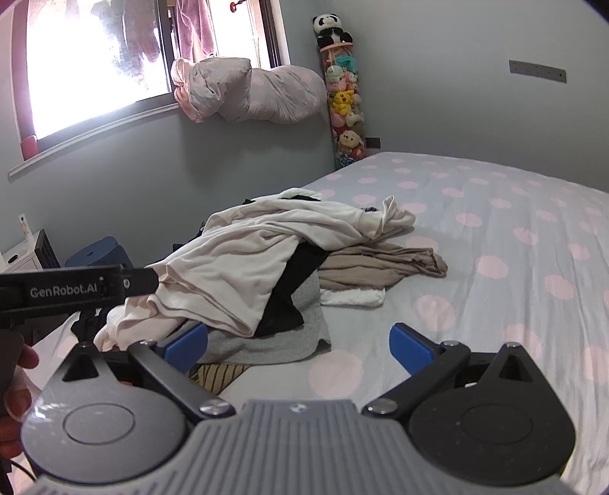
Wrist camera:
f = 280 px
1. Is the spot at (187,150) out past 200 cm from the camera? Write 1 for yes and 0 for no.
0
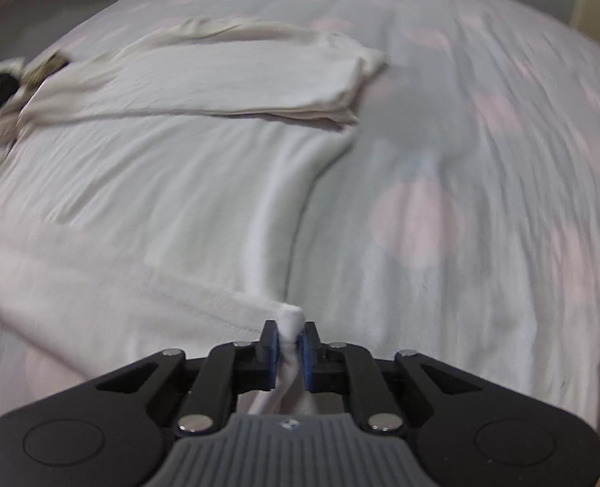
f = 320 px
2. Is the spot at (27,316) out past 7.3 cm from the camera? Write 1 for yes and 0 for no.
1
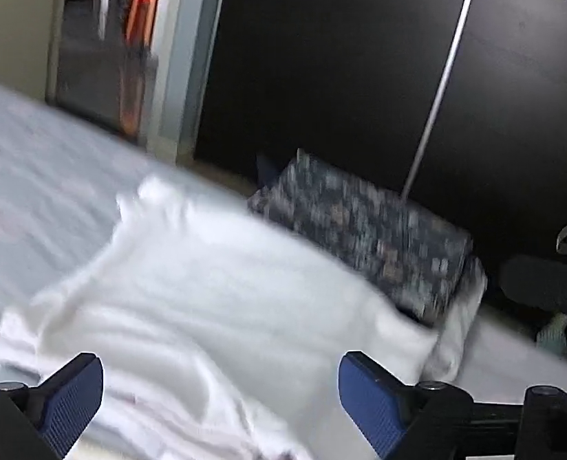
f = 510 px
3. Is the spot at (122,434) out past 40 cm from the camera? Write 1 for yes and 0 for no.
0
